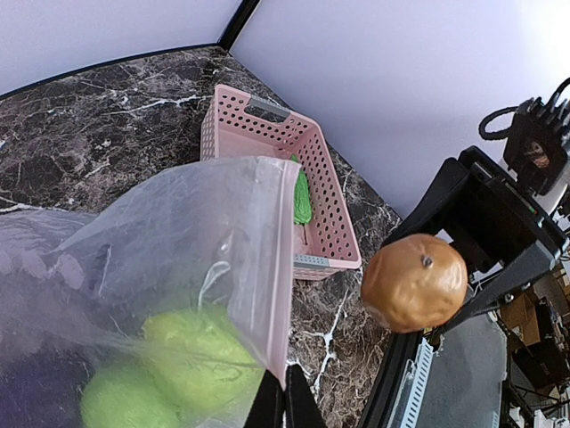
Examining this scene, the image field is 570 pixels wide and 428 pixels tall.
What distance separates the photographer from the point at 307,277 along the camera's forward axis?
1.413ft

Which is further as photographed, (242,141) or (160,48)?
(160,48)

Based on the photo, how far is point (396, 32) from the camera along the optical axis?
564 millimetres

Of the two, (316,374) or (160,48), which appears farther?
(160,48)

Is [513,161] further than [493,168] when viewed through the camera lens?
No

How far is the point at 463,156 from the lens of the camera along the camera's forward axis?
0.597 ft

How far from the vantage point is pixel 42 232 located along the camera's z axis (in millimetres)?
260

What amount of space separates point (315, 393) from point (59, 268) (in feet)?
1.10

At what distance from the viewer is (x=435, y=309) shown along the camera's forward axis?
134 mm

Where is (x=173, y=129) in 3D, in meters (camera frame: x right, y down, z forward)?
(-0.168, -0.138, 0.463)

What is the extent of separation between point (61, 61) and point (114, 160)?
240mm

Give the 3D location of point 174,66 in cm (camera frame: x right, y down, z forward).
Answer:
(-21.2, -30.6, 55.4)

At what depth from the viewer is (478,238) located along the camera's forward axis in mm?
185

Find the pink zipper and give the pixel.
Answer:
(281,258)

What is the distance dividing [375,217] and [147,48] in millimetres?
619

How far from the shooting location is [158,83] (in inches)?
19.76

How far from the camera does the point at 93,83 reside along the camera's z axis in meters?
0.42

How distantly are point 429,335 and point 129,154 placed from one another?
0.63 metres
